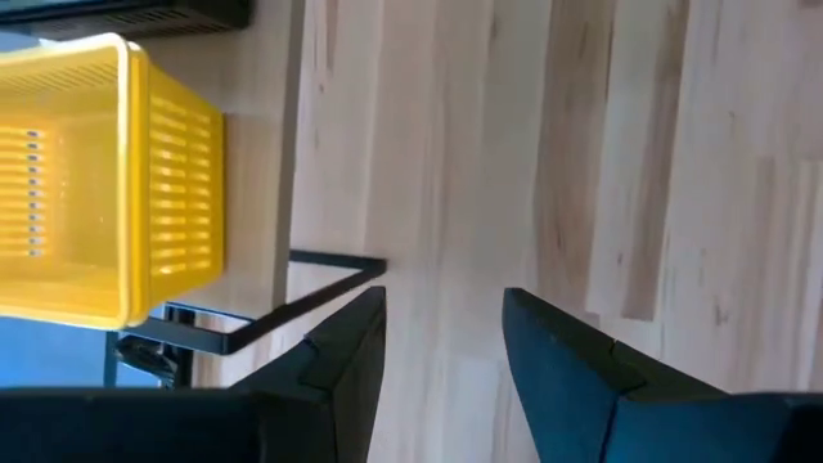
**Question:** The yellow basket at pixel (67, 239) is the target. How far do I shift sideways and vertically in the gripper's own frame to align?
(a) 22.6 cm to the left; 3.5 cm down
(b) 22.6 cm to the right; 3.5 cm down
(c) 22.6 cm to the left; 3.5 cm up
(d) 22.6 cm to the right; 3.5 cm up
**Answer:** a

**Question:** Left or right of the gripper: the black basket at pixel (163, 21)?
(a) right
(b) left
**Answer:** b

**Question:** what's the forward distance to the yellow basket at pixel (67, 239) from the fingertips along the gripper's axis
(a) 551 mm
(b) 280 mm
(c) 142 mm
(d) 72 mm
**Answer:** c

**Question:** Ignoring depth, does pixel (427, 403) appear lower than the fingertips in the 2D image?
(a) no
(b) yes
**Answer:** b

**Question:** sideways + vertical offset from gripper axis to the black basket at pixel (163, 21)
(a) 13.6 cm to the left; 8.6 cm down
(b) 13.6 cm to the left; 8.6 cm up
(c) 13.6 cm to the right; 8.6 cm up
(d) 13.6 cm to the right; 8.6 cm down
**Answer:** b

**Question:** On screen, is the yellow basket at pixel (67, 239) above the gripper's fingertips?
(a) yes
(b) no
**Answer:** a

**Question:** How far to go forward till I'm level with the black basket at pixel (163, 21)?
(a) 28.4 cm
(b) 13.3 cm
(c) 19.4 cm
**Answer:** b

